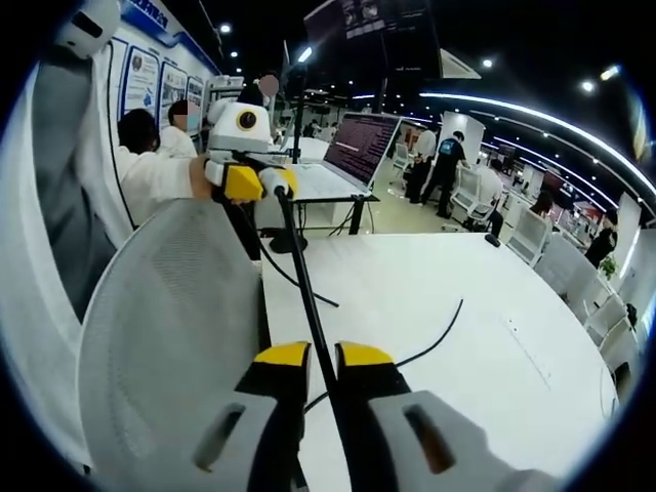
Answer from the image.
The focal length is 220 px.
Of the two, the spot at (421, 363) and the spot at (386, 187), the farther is the spot at (386, 187).
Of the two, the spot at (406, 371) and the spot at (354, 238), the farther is the spot at (354, 238).
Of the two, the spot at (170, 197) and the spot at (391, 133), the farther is the spot at (391, 133).
